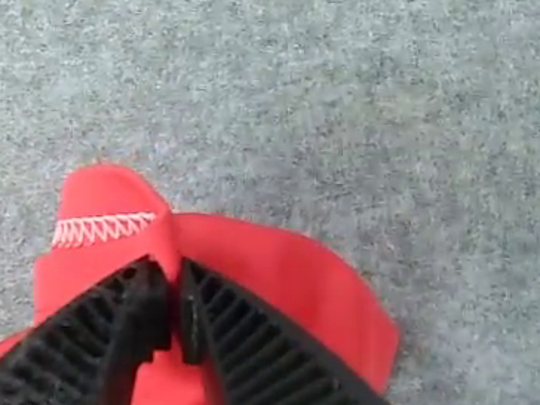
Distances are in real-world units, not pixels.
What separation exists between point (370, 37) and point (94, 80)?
10.2 cm

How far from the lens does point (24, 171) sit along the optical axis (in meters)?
0.25

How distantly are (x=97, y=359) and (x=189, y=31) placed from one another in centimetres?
16.3

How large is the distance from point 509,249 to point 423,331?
1.45 inches

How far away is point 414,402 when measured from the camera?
0.22 meters

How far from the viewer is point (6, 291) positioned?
24.5cm

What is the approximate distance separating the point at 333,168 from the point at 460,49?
57 mm

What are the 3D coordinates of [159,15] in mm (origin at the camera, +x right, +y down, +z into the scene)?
(-41, -70, 246)

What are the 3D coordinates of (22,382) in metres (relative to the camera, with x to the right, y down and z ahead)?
(-0.036, 0.026, 0.097)

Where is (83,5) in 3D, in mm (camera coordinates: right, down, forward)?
(-71, -76, 252)

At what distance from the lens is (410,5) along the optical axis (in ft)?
0.76

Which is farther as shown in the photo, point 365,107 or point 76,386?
point 365,107

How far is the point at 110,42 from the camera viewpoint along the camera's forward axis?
248 millimetres

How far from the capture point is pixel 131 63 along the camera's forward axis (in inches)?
9.68

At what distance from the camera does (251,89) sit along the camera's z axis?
237mm

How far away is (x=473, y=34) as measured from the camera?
228 mm

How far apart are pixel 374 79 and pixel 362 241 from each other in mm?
55

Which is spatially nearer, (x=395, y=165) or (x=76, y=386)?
(x=76, y=386)

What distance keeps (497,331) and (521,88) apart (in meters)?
0.08

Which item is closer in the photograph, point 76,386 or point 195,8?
point 76,386

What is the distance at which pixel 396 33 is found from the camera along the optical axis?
0.759ft
